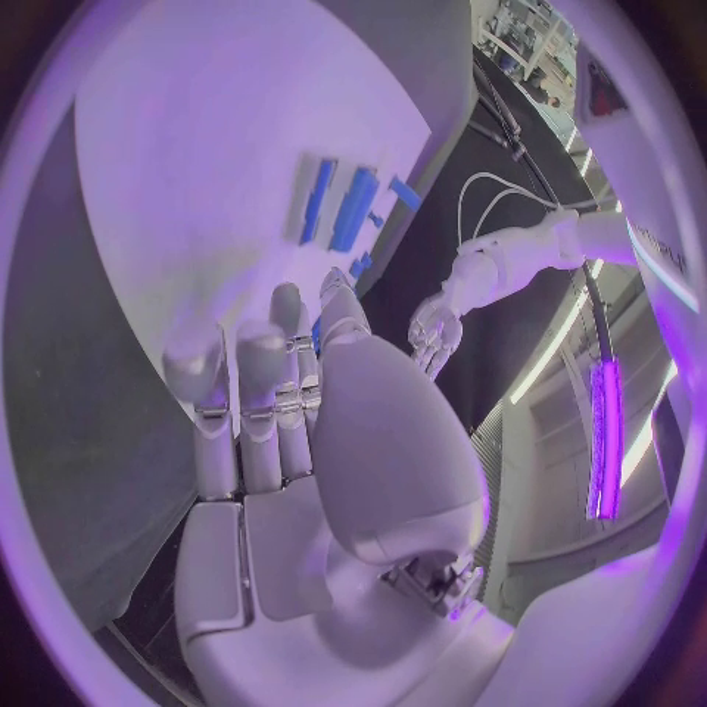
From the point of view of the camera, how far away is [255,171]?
0.075 meters

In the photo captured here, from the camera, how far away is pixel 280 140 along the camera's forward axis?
74 millimetres

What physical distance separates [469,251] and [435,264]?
0.393 metres

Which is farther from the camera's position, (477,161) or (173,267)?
(477,161)

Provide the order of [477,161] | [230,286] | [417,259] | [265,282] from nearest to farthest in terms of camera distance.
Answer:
1. [230,286]
2. [265,282]
3. [477,161]
4. [417,259]

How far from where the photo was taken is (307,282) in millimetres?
205

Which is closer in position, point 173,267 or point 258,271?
point 173,267

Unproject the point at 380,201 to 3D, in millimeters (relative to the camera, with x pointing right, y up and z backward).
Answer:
(47, 165, -238)

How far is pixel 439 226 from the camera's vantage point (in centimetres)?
63.1

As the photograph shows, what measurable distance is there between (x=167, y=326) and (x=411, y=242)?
0.800 meters

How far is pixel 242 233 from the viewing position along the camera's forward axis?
0.094 metres

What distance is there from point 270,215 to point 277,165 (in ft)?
0.085

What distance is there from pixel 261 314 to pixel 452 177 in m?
0.732

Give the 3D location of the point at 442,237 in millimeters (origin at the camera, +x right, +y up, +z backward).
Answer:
(360, 345, -647)

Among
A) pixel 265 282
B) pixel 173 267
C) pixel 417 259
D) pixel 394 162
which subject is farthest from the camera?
pixel 417 259

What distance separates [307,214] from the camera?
12.1 cm

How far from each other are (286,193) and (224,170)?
4.7 centimetres

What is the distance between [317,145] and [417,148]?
22.9 cm

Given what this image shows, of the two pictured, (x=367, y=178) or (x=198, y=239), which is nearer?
(x=198, y=239)

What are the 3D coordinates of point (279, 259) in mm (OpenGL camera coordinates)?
(-51, 57, -140)

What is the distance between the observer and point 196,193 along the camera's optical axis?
0.057m

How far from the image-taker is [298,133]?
7.9cm

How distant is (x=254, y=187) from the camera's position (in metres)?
0.081
